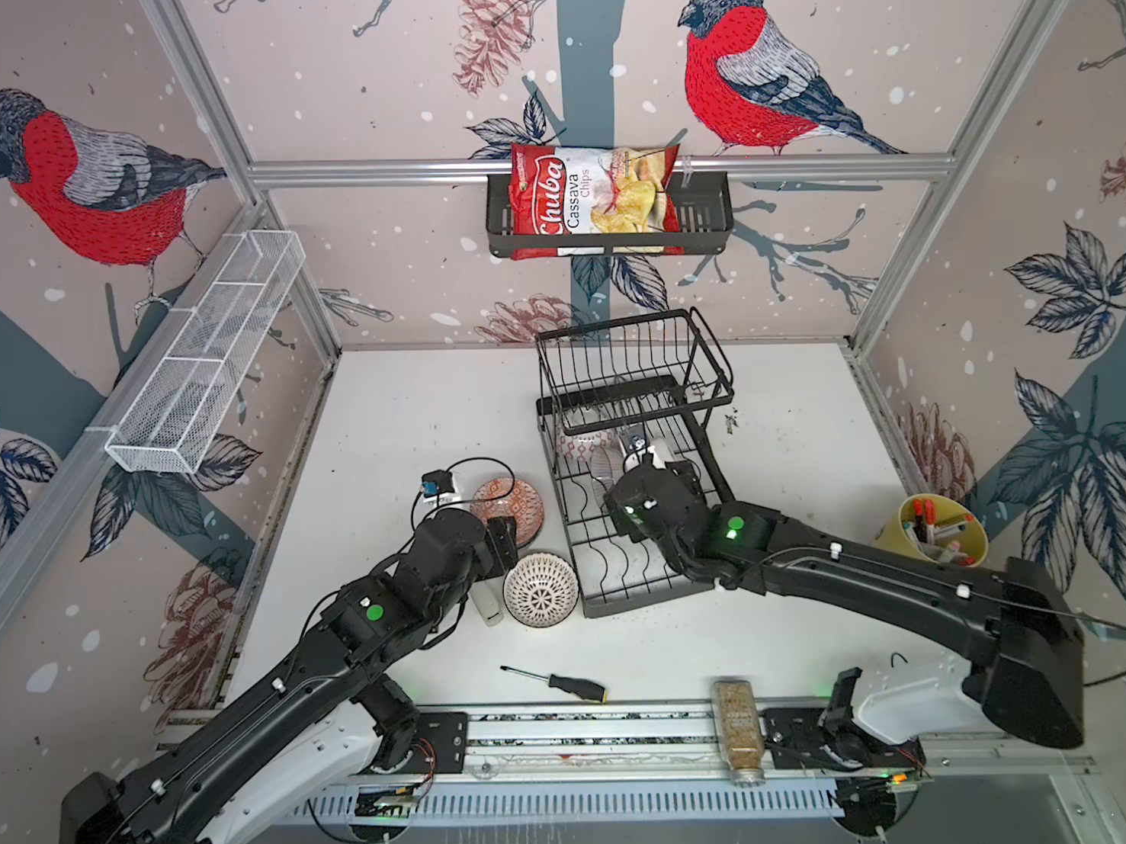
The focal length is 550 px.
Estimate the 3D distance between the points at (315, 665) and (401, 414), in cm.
66.7
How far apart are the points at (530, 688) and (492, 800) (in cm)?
13.8
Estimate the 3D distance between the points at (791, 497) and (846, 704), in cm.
39.7
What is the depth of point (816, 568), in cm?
50.1
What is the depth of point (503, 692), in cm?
80.0
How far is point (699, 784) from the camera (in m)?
0.720
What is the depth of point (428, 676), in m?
0.834
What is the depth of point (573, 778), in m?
0.726
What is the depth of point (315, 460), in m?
1.057
